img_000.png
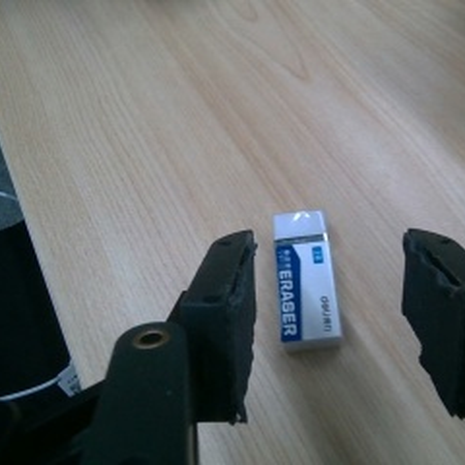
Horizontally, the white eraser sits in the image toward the right.
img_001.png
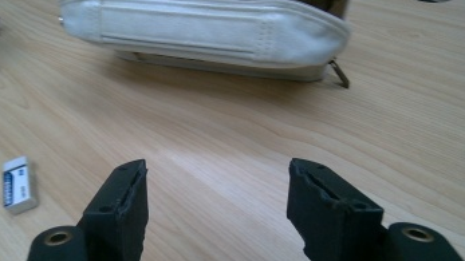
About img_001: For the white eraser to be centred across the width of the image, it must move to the right.
